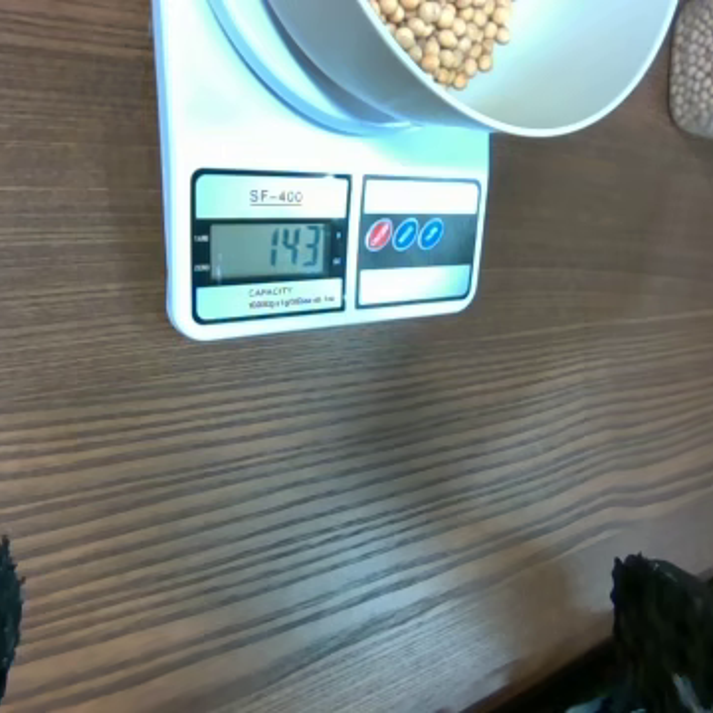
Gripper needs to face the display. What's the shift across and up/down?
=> left 2.7 cm; up 0.3 cm
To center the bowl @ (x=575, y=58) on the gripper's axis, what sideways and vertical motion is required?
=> right 9.0 cm; up 6.8 cm
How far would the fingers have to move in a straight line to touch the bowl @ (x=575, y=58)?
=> 22.0 cm
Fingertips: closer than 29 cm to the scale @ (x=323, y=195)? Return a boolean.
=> true
